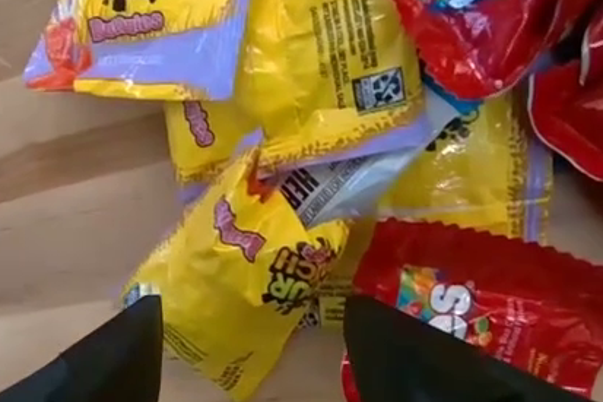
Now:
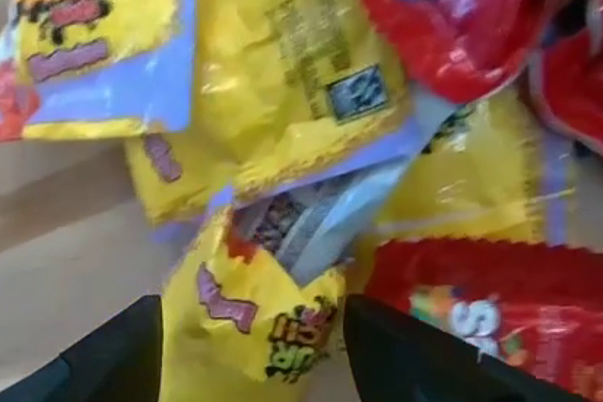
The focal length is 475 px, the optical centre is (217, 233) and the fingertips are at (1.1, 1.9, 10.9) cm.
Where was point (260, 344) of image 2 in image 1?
[261, 273]
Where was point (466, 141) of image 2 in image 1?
[465, 145]
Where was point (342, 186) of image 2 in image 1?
[354, 168]
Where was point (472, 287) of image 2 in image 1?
[453, 272]
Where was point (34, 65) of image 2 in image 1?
[93, 26]
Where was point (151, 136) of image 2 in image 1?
[191, 104]
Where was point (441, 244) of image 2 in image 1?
[432, 229]
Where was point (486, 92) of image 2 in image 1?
[489, 99]
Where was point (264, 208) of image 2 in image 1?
[283, 179]
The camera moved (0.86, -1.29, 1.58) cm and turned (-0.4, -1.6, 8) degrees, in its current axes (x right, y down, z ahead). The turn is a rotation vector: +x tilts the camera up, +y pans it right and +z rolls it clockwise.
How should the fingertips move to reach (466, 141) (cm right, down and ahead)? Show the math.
In image 1: (465, 145)
Lens distortion: small
Corrected for the turn = (465, 145) rotated by (0.4, 1.6, -8) degrees = (467, 105)
Disparity in y = 105 - 141 = -36 px
Pixels from centre = 105 - 233 = -128 px
Depth = (focal length * move down - pixels from centre * move ahead) / disparity = (475 * (-1.29) - (-128) * 1.58) / (-36) = (-612.75 - (-202.24)) / (-36) = -410.51 / (-36) = 11.4 cm
Right of the camera = (x - centre x) * depth / focal length = (466 - 217) * 11.4 / 475 = 6.0 cm
Down from the camera = (y - centre y) * depth / focal length = (141 - 233) * 11.4 / 475 = -2.2 cm
Offset = (right, down, depth) - fingertips = (6.0, -2.2, 11.4) - (1.1, 1.9, 10.9) = (4.9, -4.1, 0.5) cm
Is that point where the fingertips would close? no
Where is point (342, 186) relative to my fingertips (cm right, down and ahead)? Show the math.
In image 1: (354, 168)
Lens distortion: small
Corrected for the turn = (354, 168) rotated by (0.4, 1.6, -8) degrees = (358, 145)
Disparity in y = 145 - 186 = -41 px
Pixels from centre = 145 - 233 = -88 px
Depth = (focal length * move down - pixels from centre * move ahead) / disparity = (475 * (-1.29) - (-88) * 1.58) / (-41) = (-612.75 - (-139.04)) / (-41) = -473.71 / (-41) = 11.6 cm
Right of the camera = (x - centre x) * depth / focal length = (342 - 217) * 11.6 / 475 = 3.1 cm
Down from the camera = (y - centre y) * depth / focal length = (186 - 233) * 11.6 / 475 = -1.1 cm
Offset = (right, down, depth) - fingertips = (3.1, -1.1, 11.6) - (1.1, 1.9, 10.9) = (2.0, -3.0, 0.7) cm
Is that point where the fingertips would close? no
